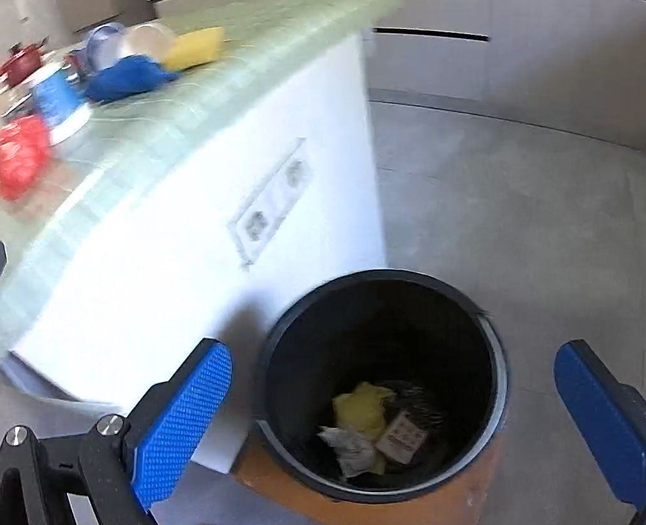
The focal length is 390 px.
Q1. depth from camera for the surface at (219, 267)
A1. About 451 mm

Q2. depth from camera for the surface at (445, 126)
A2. About 1651 mm

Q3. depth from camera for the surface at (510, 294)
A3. About 1065 mm

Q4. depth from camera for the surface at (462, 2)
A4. About 1267 mm

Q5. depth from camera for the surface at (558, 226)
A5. About 1174 mm

